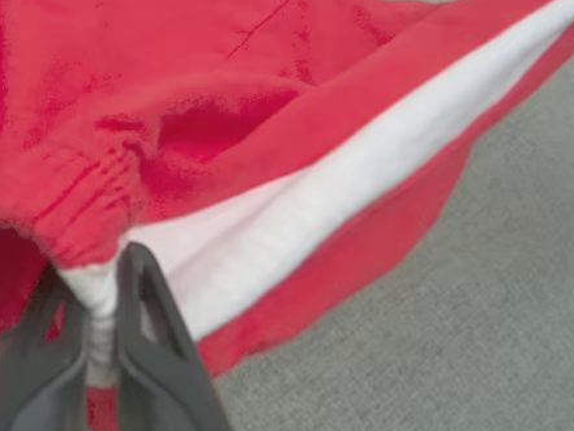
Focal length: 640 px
**Question:** The spot at pixel column 373, row 110 or the spot at pixel column 484, row 410: which one is farther away from the camera?
**Answer:** The spot at pixel column 484, row 410 is further away.

**Question:** Distance of the spot at pixel column 222, row 13 from the lens?
**Answer:** It's roughly 10.4 in from the lens.

**Question:** Find the real distance, not the image one, between the spot at pixel column 350, row 385 and the spot at pixel column 222, row 13.
**Answer:** About 6.0 in, straight-line.

**Question:** Depth reading at the spot at pixel column 350, row 385?
**Answer:** Depth: 8.3 in.

**Question:** I'd like to know which is nearer the camera: the spot at pixel column 18, row 37 or the spot at pixel column 518, row 383.
**Answer:** The spot at pixel column 18, row 37 is in front.

**Question:** Guess how far the spot at pixel column 394, row 395 is from the lens.
**Answer:** 8.6 in.

